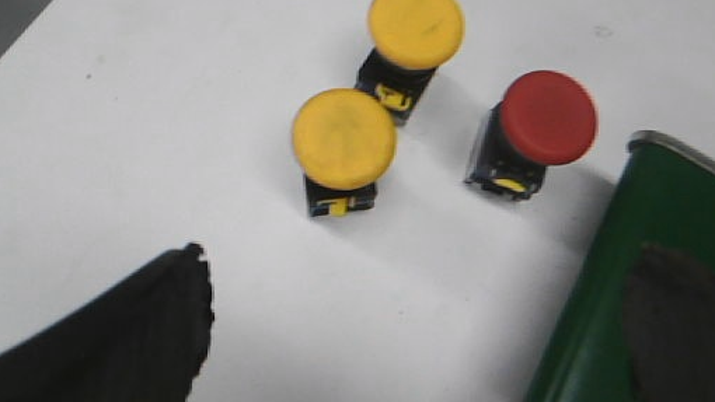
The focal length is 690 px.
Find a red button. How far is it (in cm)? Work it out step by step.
Pixel: (550, 121)
Endpoints: (501, 117), (596, 117)
Size in pixels = 596 - 501 = 95 px
Actual size: about 3.7 cm
Distance = focal length * actual size / size in pixels = 690 * 3.7 / 95 = 26.9 cm
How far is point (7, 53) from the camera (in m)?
0.309
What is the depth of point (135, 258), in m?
0.293
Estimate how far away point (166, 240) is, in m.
0.298
